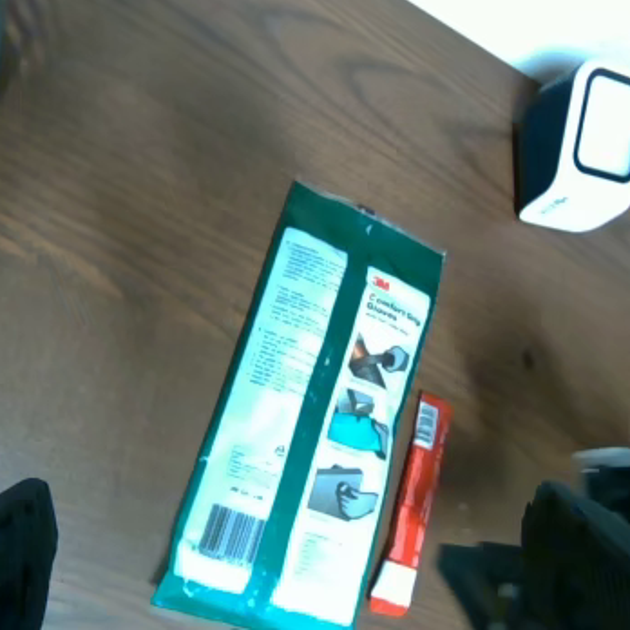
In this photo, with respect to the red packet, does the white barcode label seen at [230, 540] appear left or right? left
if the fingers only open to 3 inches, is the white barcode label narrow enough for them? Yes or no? yes
